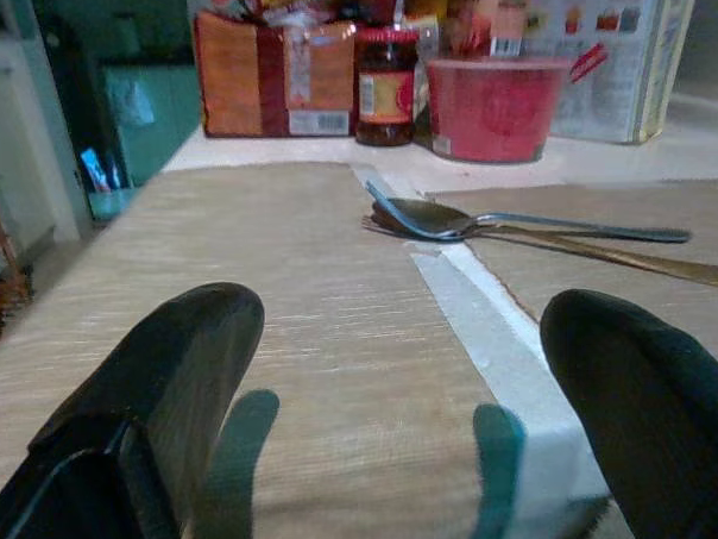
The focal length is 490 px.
Input: Find the distance between the spot at [48, 426] and the camera. [millimetres] A rough figure will do.
Output: 60
Input: how far away is the spot at [386, 205] from the spot at [369, 413]
[millimetres] A rough figure will do.
Output: 159
Input: depth from camera for the spot at [369, 413]
[millimetres] A rough figure will do.
Output: 155
Input: For this image, determine the depth of the spot at [372, 352]. [millimetres] A rough figure will do.
Output: 183
